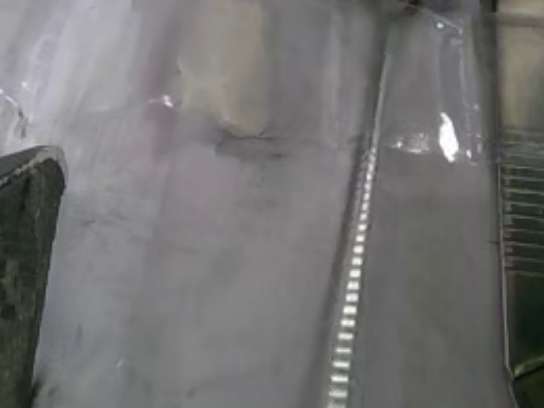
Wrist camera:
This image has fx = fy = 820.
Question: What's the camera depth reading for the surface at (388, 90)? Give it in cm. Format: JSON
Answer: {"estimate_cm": 10.7}

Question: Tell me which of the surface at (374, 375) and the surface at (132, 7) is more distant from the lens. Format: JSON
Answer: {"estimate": "surface at (132, 7)"}

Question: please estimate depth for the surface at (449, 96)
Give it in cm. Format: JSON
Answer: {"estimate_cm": 10.7}

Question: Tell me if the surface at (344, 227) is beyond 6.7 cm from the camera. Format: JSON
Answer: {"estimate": true}

